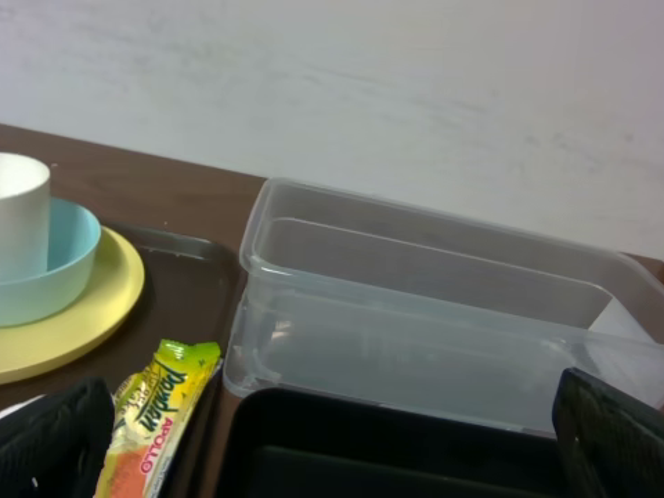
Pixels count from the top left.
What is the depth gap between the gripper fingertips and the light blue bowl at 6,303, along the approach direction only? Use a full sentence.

In the pointing direction, the distance still to close between the jaws and the light blue bowl at 6,303 is 16.2 cm.

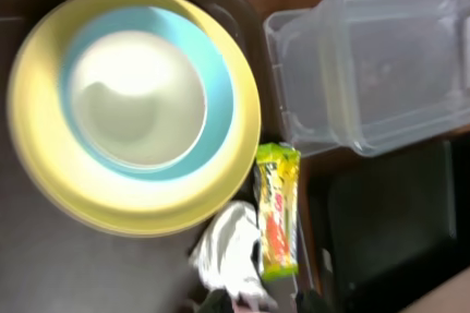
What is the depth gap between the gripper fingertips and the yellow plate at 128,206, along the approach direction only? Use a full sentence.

In the pointing direction, the distance still to close between the jaws and the yellow plate at 128,206 is 17.3 cm.

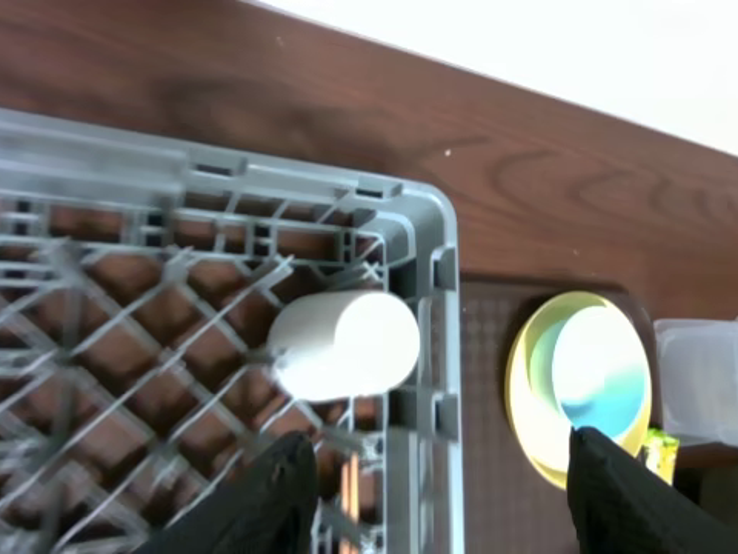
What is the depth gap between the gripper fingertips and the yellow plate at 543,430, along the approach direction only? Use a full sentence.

In the pointing direction, the distance still to close between the jaws and the yellow plate at 543,430 is 28.0 cm.

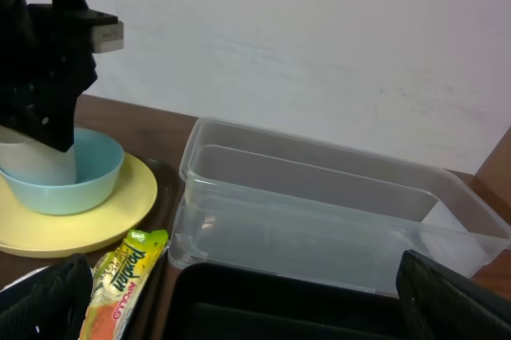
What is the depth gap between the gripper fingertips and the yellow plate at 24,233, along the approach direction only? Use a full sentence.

In the pointing direction, the distance still to close between the jaws and the yellow plate at 24,233 is 15.8 cm.

